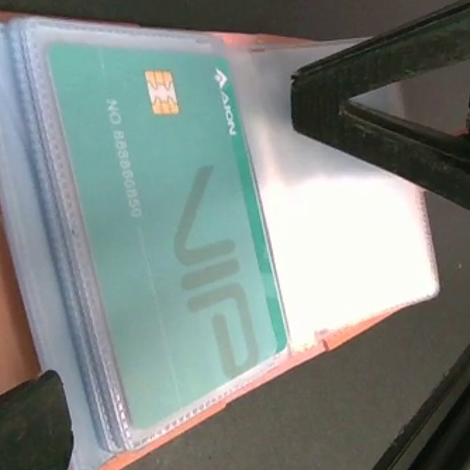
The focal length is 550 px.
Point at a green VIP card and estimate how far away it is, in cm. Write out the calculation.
Location: (149, 117)
Opposite edges: (135, 50), (211, 392)
Size in the image = √((211 - 135)² + (392 - 50)²) = 350 px
Real size ≈ 8.5 cm
Distance = focal length · real size / size in the image = 550 · 8.5 / 350 = 13.4 cm
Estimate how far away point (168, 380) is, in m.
0.13
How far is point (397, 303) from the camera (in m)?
0.20
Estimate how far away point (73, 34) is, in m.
0.12
